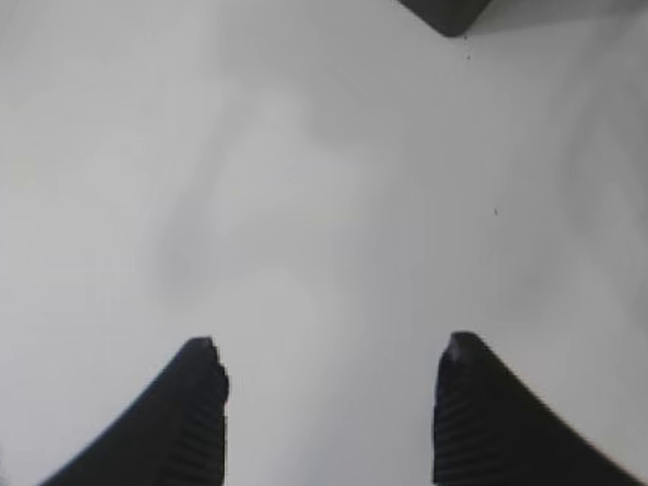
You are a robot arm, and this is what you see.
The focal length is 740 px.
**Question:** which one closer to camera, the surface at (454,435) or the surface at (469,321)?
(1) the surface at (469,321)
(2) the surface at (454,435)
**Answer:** (2)

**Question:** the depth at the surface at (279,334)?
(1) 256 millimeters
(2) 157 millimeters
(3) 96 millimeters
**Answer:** (1)

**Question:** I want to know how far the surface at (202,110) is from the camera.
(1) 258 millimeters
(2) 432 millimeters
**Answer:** (1)

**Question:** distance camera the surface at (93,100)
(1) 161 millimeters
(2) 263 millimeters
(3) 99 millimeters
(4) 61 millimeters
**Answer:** (2)

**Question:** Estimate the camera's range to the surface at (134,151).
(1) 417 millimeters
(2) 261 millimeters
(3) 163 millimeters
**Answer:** (2)

